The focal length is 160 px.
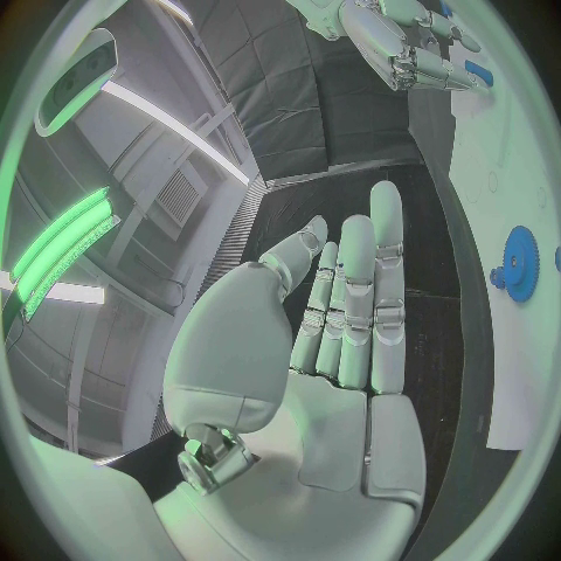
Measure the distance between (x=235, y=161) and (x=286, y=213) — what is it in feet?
5.501

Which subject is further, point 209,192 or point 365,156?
point 209,192

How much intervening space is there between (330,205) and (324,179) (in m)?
0.275

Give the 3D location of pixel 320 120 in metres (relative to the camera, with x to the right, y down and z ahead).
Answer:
(0.260, -0.896, 0.867)

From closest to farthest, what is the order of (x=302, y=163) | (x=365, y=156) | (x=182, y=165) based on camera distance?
(x=365, y=156) → (x=302, y=163) → (x=182, y=165)

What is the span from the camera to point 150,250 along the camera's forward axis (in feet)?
4.305

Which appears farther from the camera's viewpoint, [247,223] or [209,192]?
[209,192]

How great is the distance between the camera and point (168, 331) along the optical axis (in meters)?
1.217

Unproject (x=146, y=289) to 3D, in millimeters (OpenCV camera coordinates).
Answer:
(-1395, 60, 1262)

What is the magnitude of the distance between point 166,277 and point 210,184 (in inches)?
45.64

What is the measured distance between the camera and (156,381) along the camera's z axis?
1025 mm

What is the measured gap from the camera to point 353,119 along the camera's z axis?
80.7cm

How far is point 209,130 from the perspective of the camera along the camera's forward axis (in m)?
1.818

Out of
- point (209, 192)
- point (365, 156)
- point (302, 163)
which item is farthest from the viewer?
point (209, 192)

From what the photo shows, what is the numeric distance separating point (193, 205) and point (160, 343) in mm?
1322

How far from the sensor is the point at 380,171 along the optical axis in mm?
894

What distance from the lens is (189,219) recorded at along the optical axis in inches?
65.22

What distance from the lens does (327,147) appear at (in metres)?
1.035

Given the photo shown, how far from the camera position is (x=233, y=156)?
6.937ft

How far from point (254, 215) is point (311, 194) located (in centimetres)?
51.9

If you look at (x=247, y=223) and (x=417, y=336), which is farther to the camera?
(x=247, y=223)

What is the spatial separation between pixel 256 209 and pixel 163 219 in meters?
1.092

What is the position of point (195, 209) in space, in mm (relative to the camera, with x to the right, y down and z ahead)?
(-1087, -718, 1716)
